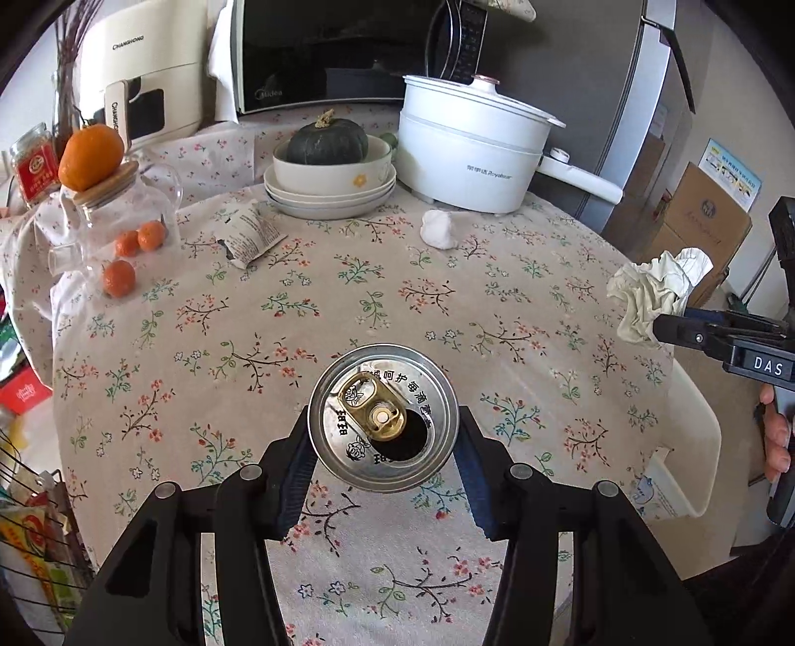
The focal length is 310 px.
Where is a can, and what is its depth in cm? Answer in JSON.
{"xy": [382, 422], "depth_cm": 8.9}
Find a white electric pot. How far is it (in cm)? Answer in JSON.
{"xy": [470, 149], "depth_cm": 31.9}
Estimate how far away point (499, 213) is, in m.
0.420
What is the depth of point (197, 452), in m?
0.164
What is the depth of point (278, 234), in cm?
31.7
